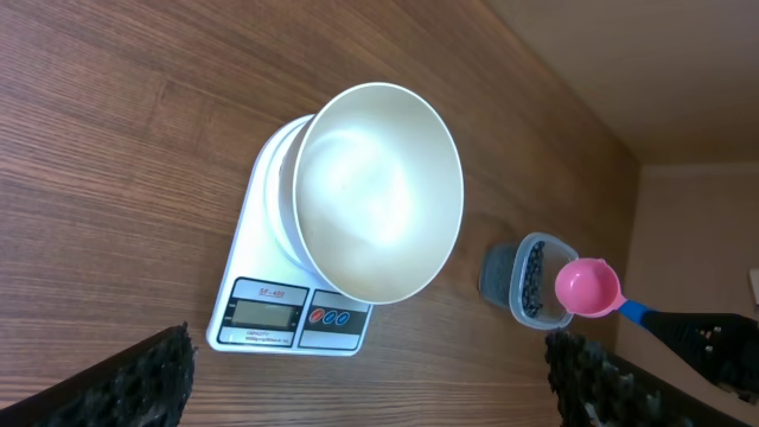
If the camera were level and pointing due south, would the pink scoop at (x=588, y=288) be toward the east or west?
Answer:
West.
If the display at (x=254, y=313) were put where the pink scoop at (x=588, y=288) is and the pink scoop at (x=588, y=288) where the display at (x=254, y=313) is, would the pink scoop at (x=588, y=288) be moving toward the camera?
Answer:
Yes.
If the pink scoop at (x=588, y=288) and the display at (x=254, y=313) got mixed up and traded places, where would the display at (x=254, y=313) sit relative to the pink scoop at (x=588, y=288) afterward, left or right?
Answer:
Right.
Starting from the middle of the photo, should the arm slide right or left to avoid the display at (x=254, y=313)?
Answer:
Right.
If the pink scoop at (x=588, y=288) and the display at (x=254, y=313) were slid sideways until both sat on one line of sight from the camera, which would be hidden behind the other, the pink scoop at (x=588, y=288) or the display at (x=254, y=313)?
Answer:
The pink scoop.
